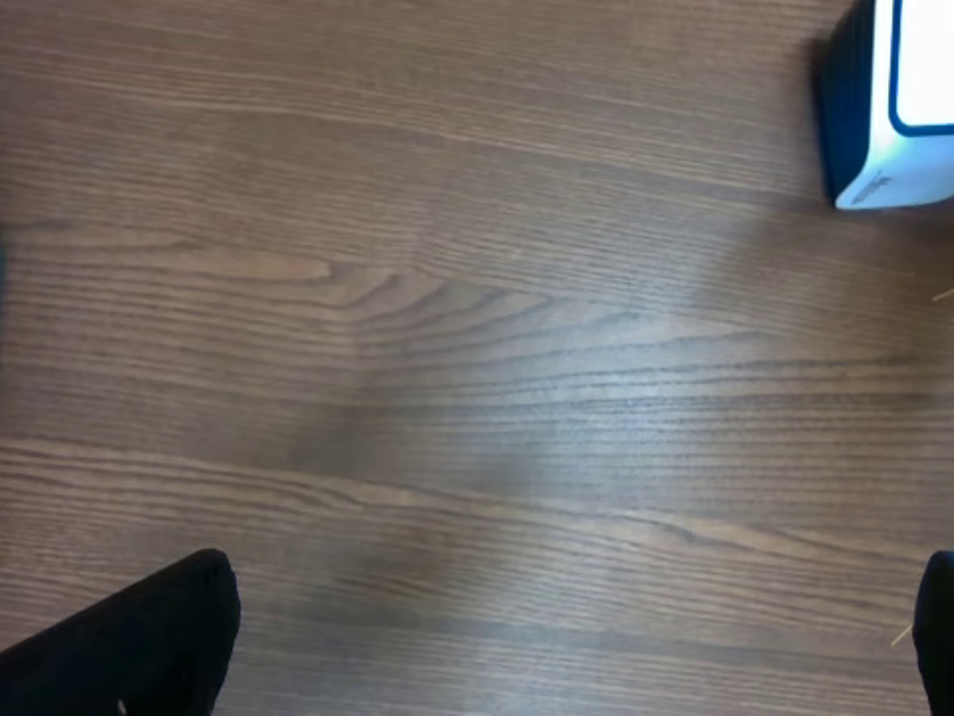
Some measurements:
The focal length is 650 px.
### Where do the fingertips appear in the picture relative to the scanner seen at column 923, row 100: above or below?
Below.

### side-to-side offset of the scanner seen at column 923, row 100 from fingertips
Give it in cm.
Right 20.2 centimeters.

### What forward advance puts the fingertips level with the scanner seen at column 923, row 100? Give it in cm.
32.2 centimeters.

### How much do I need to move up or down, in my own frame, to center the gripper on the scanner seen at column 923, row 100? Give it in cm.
Up 4.5 centimeters.

